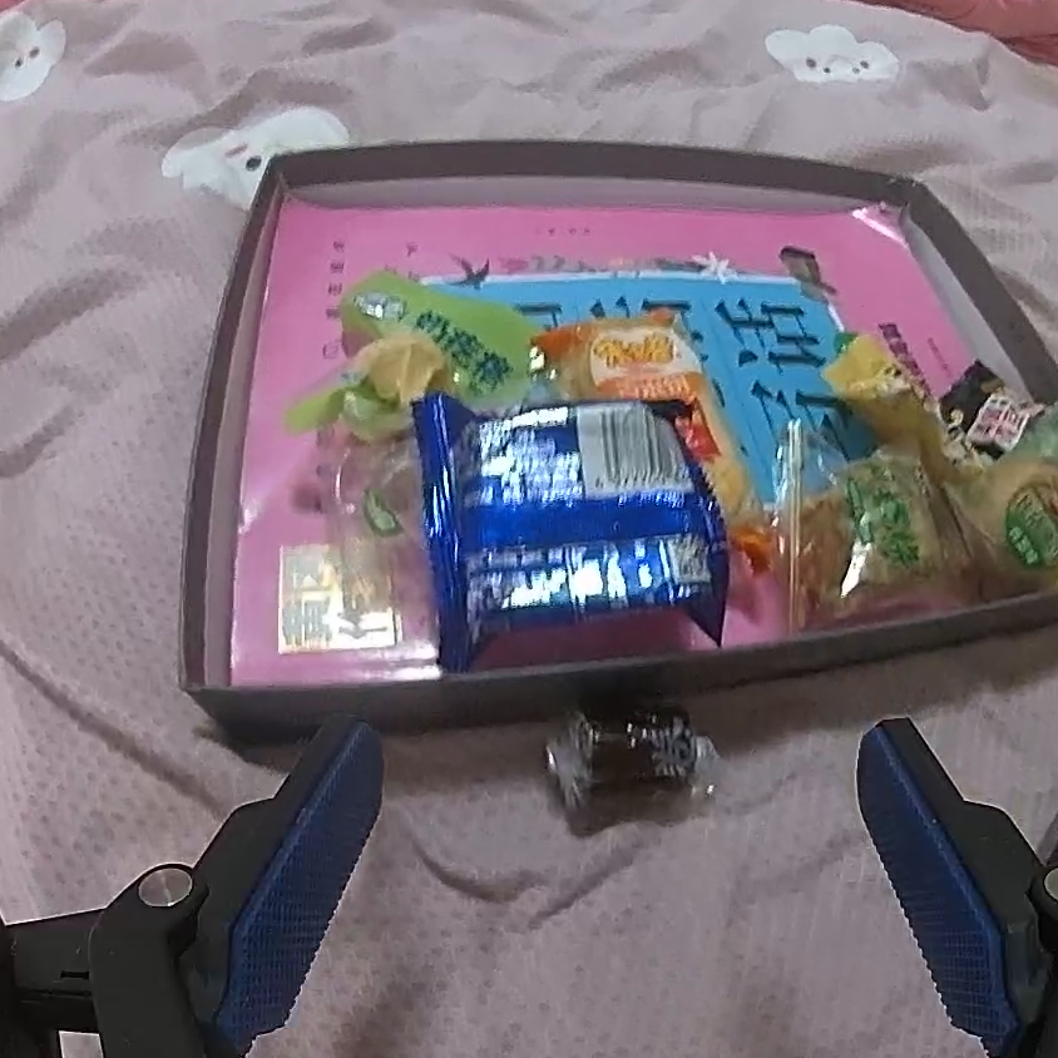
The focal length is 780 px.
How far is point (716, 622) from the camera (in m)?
0.179
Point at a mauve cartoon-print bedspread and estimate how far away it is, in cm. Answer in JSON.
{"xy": [15, 366], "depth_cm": 21.8}
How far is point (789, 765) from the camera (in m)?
0.200
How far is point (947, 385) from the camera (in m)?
0.295
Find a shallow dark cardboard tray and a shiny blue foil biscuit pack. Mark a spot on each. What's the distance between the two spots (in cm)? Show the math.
Shallow dark cardboard tray: pixel (212, 468), depth ~ 19.3 cm
Shiny blue foil biscuit pack: pixel (568, 519), depth ~ 17.0 cm
Offset in the image plane ~ 10.3 cm
Depth offset = 19.3 - 17.0 = 2.3 cm
Straight-line distance = sqrt(offset in the image plane**2 + depth offset**2) = sqrt(10.3**2 + 2.3**2) = 10.6 cm
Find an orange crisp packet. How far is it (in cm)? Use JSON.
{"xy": [643, 372], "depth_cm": 23.2}
